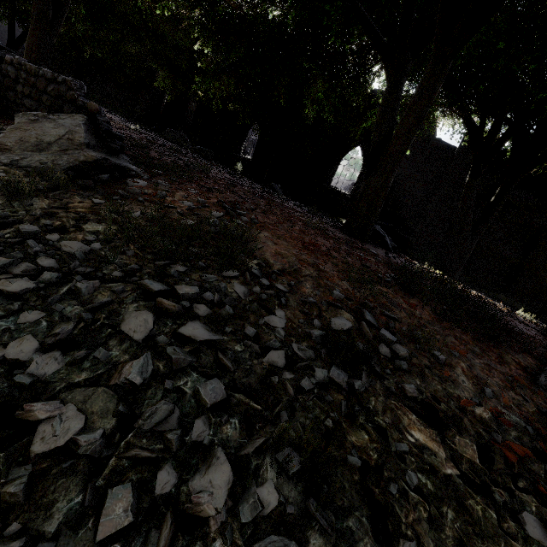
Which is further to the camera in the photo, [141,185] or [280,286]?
[141,185]

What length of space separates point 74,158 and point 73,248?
6.35 ft

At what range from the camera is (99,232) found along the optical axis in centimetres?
241

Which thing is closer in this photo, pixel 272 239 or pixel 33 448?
pixel 33 448

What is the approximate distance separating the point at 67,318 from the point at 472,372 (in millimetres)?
3077

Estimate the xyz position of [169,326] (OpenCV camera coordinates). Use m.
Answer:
(-0.66, 0.34, 1.74)

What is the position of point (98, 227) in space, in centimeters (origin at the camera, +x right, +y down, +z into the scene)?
(-158, -41, 247)

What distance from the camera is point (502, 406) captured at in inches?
83.6

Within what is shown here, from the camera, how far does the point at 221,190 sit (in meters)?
4.40

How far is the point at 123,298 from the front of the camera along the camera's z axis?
71.8 inches

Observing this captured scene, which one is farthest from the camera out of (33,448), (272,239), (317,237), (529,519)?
(317,237)

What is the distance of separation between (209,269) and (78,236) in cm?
110

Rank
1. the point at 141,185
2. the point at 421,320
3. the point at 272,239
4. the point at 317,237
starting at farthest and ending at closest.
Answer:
the point at 317,237
the point at 141,185
the point at 272,239
the point at 421,320

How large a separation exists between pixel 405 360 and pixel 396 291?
4.04ft

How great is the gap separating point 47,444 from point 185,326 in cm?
82

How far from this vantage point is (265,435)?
1.35m

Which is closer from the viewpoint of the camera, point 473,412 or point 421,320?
point 473,412

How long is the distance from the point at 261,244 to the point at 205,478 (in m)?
2.39

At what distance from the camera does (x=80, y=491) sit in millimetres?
976

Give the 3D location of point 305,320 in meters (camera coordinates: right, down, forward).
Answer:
(0.26, 0.38, 2.25)

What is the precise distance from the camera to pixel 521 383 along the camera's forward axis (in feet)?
7.95

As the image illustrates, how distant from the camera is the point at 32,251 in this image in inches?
75.4

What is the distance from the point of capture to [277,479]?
1.18m
